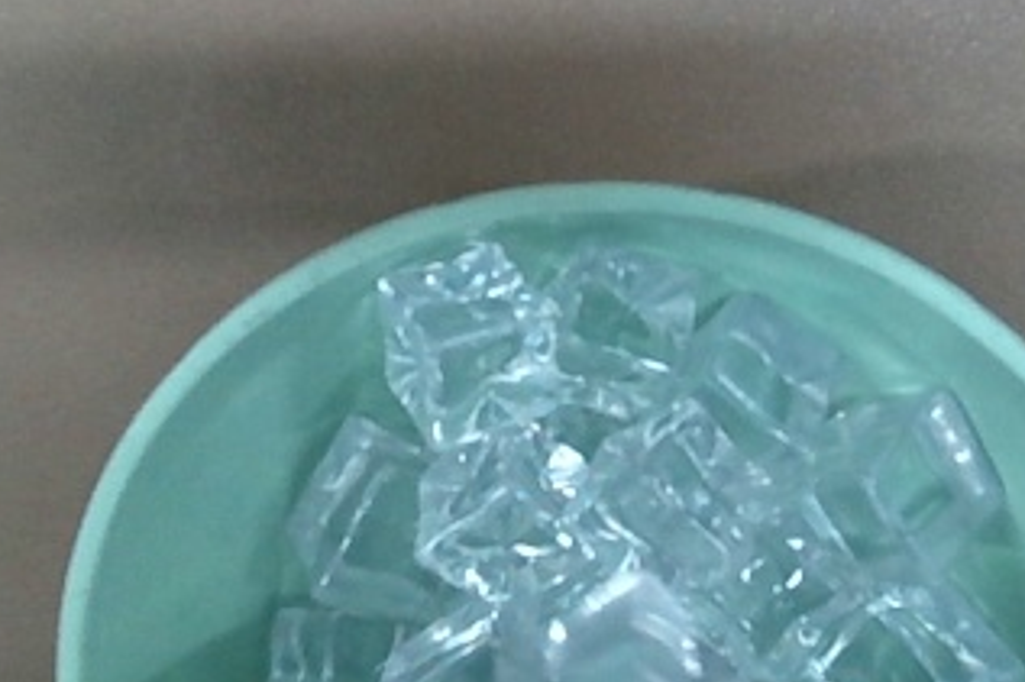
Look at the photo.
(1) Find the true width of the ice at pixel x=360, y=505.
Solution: About 0.018m.
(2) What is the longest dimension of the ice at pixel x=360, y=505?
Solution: About 0.028m.
